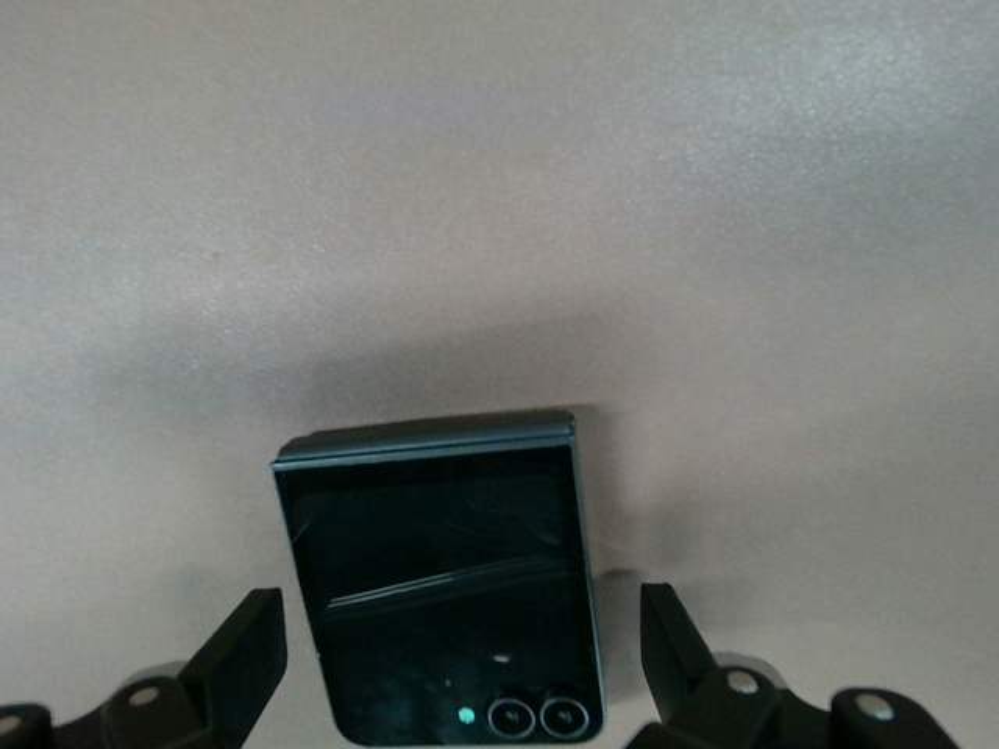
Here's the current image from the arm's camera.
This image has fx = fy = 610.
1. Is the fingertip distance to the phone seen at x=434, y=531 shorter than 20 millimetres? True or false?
false
